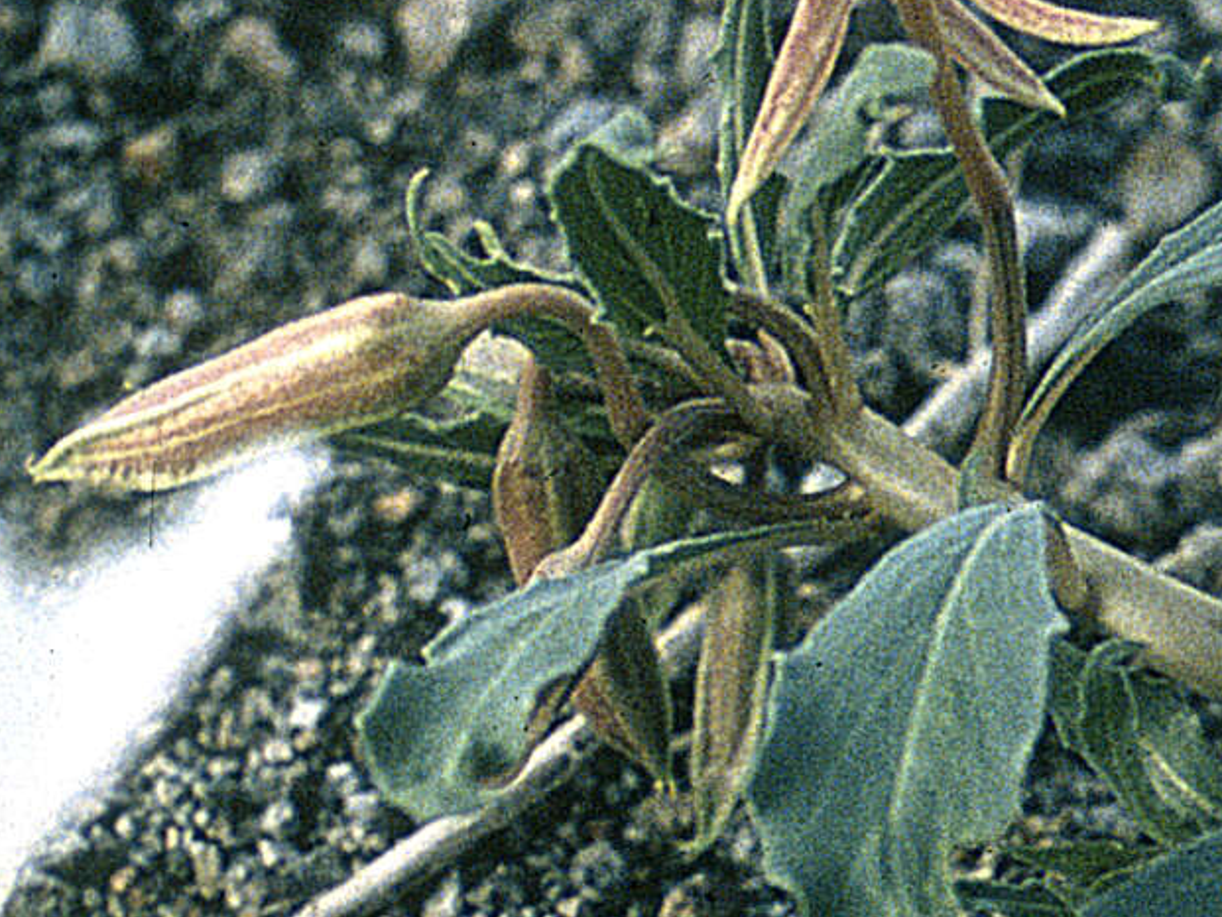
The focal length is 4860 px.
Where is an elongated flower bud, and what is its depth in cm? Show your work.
Position in the image: (268, 396)
Edge pixels: (36, 477), (469, 325)
Size in the image = sqrt((469 - 36)^2 + (477 - 325)^2) = 459 px
True size: about 2.7 cm
Distance = focal length * true size / size in the image = 4860 * 2.7 / 459 = 28.6 cm
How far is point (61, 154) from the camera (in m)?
0.409
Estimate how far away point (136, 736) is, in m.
0.367
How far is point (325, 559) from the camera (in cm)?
37.8
